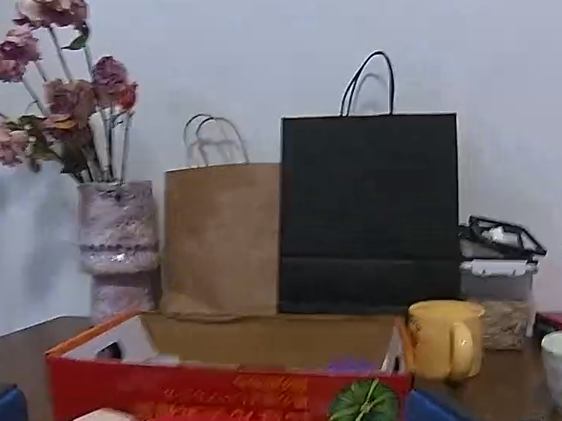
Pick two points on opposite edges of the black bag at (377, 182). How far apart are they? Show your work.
Real size ≈ 24.3 cm
Edge pixels: (281, 182), (457, 182)
Apparent size = 457 − 281 = 176 px
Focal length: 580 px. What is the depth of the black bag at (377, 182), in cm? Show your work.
Depth = focal length × real size / apparent size = 580 × 24.3 / 176 = 80.1 cm
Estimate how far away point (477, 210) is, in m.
0.812
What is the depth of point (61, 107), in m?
0.800
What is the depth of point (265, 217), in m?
0.858
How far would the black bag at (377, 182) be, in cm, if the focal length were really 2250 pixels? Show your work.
Depth = focal length × real size / apparent size = 2250 × 24.3 / 176 = 310.7 cm
